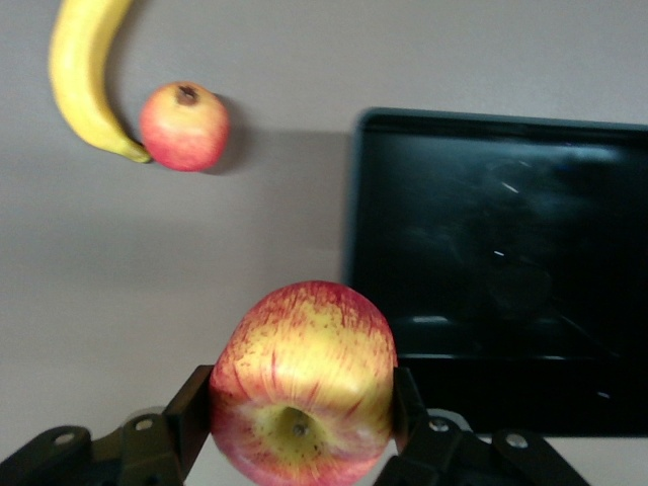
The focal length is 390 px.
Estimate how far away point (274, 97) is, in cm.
39.3
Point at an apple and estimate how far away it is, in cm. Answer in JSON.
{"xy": [302, 377], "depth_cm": 12.4}
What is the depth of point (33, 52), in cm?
37.5
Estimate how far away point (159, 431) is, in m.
0.108
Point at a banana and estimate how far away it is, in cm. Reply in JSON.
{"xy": [86, 25], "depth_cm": 33.8}
